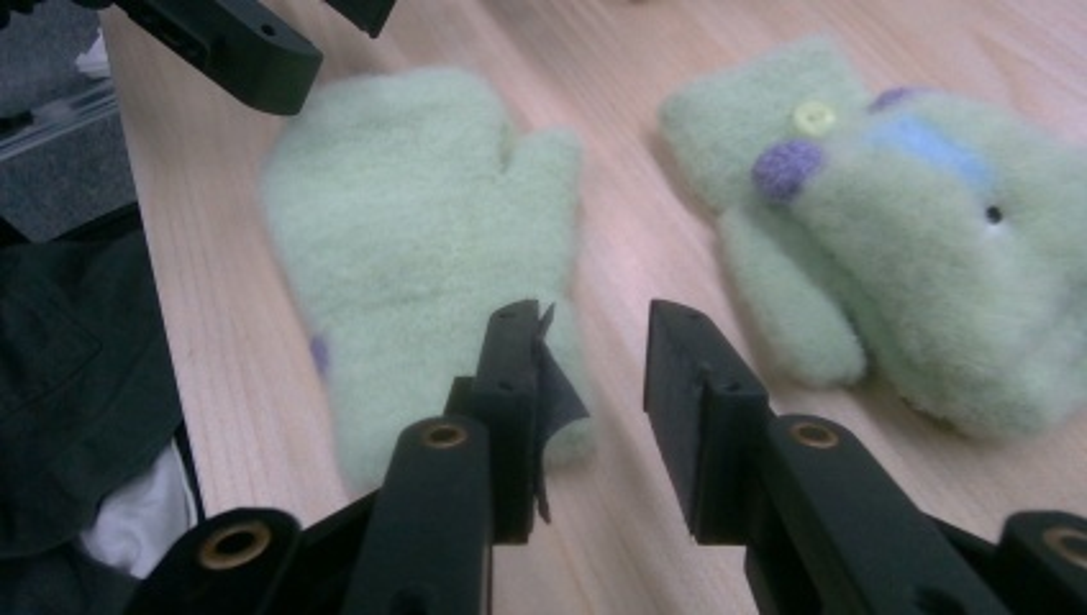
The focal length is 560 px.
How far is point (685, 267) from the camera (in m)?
0.149
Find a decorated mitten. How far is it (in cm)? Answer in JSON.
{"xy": [924, 219], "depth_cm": 11.3}
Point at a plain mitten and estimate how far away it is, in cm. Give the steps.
Pixel: (411, 219)
Endpoints: (296, 303), (578, 219)
Size in the image = √((578 - 296)² + (303 - 219)²) = 294 px
Real size ≈ 7.5 cm
Distance = focal length × real size / size in the image = 560 × 7.5 / 294 = 14.3 cm
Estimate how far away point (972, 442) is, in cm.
12.3
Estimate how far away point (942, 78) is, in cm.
16.9
